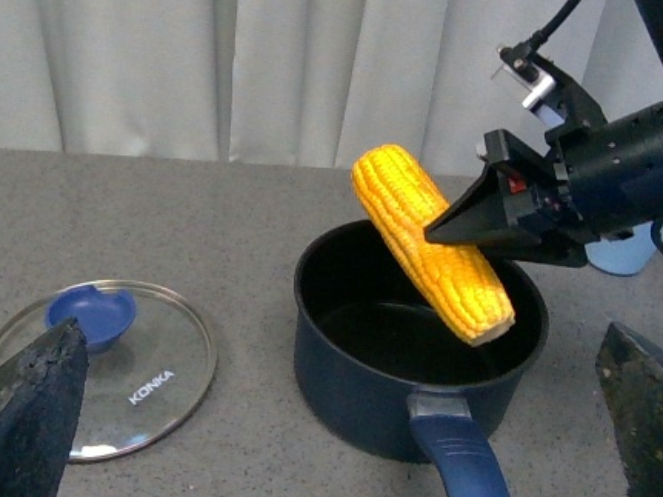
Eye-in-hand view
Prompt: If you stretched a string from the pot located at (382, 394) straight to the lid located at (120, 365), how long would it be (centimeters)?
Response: 20.2

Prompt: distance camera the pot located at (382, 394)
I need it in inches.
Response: 14.7

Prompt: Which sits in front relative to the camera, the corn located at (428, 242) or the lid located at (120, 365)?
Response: corn

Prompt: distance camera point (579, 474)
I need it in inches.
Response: 16.8

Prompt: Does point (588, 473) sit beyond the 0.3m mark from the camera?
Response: yes

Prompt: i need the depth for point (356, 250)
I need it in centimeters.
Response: 49.0

